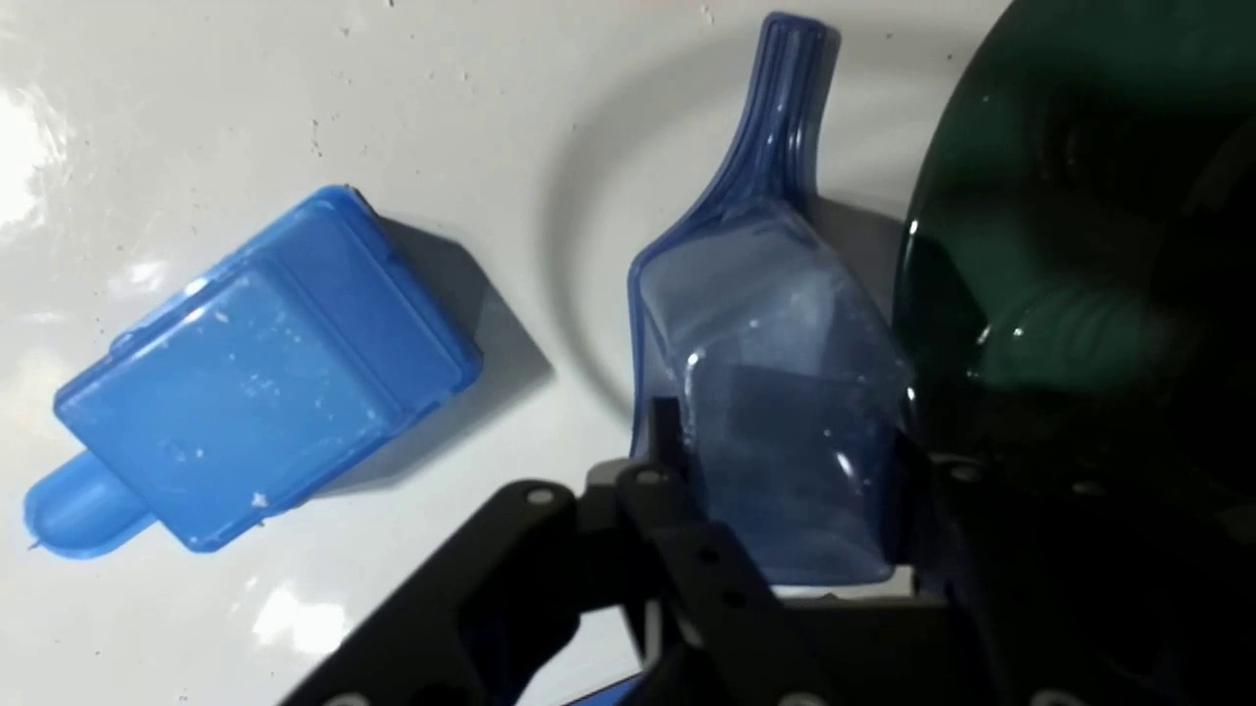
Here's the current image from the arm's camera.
(1) What's your best estimate of how long the lighter blue scoop at x=265, y=381 is? Report lengths in m. Reply in plain English.
Solution: The physical length of the lighter blue scoop at x=265, y=381 comes to roughly 0.13 m.
(2) Which one is more in the foreground, the lighter blue scoop at x=265, y=381 or the dark green round dish? Reply in plain English.
Solution: Of the two, the lighter blue scoop at x=265, y=381 and the dark green round dish, the one nearest the camera is the lighter blue scoop.
(3) Is the lighter blue scoop at x=265, y=381 more than 0.1 m wide, edge to edge? True or false?
Solution: False.
(4) If you stretched a string from the dark green round dish at x=1051, y=126 straight to the dark blue translucent scoop at x=765, y=324, how long would it be? Report lengths in m. Reply in plain English.
Solution: The estimated distance from the dark blue translucent scoop at x=765, y=324 to the dark green round dish is 0.10 m.
